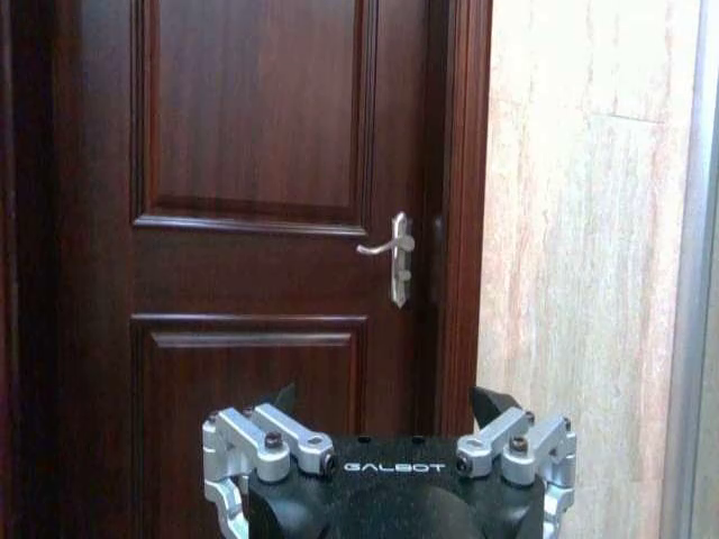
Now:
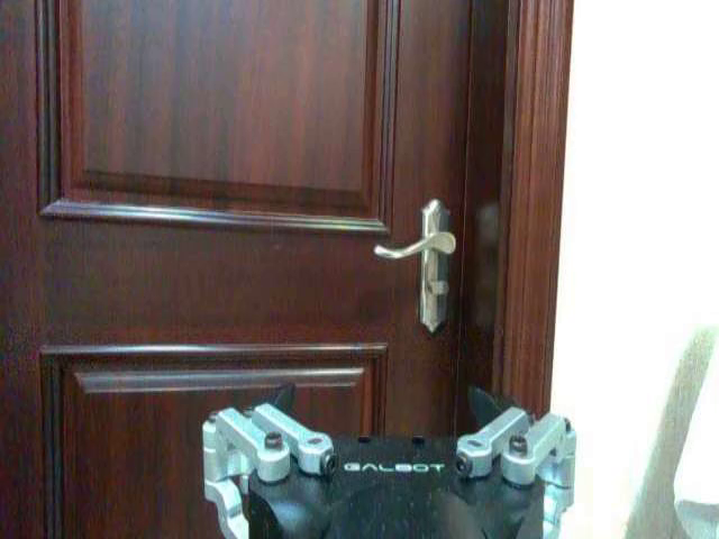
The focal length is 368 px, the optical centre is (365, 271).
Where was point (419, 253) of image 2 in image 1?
[390, 250]
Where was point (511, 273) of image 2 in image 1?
[451, 264]
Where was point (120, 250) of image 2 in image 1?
[183, 249]
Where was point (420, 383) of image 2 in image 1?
[392, 344]
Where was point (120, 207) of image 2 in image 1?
[183, 219]
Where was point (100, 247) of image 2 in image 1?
[169, 247]
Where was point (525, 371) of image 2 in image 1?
[460, 330]
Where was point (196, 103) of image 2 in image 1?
[234, 147]
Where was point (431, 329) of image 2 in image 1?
[399, 305]
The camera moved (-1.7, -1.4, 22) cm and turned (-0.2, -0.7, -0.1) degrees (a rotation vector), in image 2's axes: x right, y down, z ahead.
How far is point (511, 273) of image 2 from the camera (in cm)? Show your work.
In image 1: (451, 264)
Lens distortion: small
Without the rotation = (451, 264) rotated by (0.2, 0.7, 0.1) degrees = (456, 263)
Parallax in x = 456 - 511 = -55 px
Pixels from centre = 456 - 365 = 91 px
Depth = (focal length × move right - pixels from centre × move ahead) / parallax = (368 × (-1.7) - 91 × 22) / (-55) = (-625.6 - 2002) / (-55) = -2627.6 / (-55) = 47.8 cm
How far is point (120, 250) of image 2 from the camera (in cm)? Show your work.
In image 1: (183, 249)
Lens distortion: small
Without the rotation = (183, 249) rotated by (0.2, 0.7, 0.1) degrees = (189, 248)
Parallax in x = 189 - 120 = 69 px
Pixels from centre = 189 - 365 = -176 px
Depth = (focal length × move right - pixels from centre × move ahead) / parallax = (368 × (-1.7) - (-176) × 22) / 69 = (-625.6 - (-3872)) / 69 = 3246.4 / 69 = 47.0 cm
